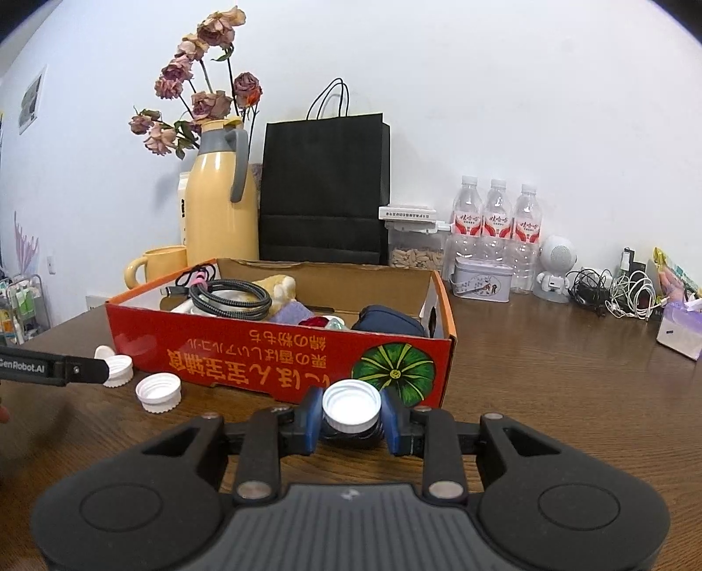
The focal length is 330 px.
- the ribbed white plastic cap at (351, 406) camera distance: 0.12 metres
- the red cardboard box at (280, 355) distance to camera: 0.24 metres
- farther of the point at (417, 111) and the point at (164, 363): the point at (417, 111)
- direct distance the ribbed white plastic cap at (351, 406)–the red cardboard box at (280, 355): 0.12 metres
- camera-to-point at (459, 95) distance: 0.55 metres
